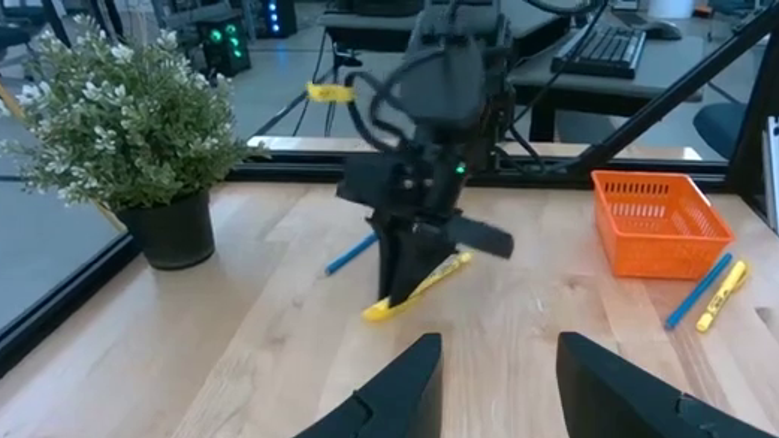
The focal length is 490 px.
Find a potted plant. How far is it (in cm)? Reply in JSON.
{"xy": [129, 117], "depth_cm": 37.3}
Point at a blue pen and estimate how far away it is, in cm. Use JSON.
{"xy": [722, 262], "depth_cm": 50.9}
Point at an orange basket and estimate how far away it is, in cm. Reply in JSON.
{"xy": [663, 223], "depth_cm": 58.1}
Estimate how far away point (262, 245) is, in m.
0.54
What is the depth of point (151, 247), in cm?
47.3
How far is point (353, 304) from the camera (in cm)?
45.4
